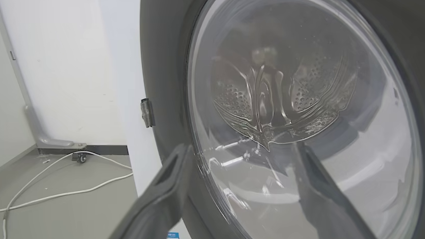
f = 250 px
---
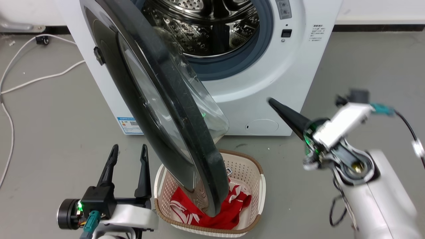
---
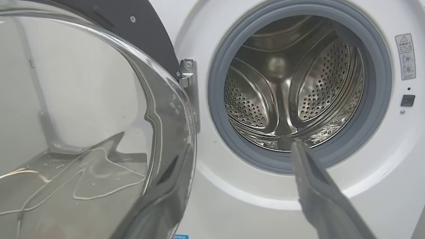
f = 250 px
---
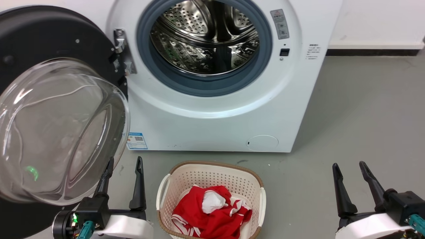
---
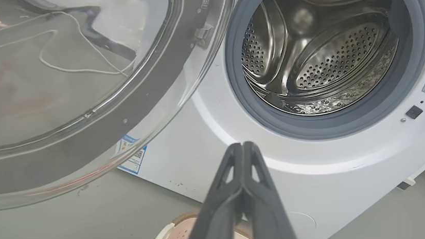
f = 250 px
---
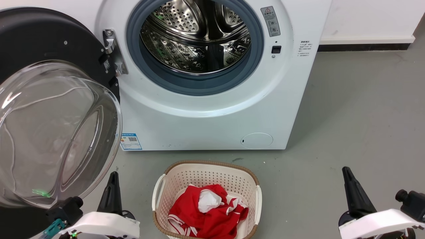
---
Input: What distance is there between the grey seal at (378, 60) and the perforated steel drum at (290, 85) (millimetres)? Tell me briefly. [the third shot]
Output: About 416 mm apart.
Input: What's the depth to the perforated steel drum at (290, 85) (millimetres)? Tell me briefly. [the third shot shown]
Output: Looks like 829 mm.
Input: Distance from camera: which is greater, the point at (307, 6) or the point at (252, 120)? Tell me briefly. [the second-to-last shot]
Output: I think the point at (307, 6).
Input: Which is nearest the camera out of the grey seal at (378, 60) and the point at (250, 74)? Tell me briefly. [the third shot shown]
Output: The grey seal at (378, 60).
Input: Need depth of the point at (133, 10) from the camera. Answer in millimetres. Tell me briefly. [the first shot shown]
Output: Roughly 405 mm.
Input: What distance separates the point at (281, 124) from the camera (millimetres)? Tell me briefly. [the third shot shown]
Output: Roughly 859 mm.
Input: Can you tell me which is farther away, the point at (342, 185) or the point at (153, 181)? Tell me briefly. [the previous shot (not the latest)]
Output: I think the point at (153, 181).
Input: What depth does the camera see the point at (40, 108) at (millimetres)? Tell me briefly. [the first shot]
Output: About 1167 mm from the camera.
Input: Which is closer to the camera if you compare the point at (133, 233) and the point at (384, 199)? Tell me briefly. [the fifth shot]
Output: It's the point at (133, 233).
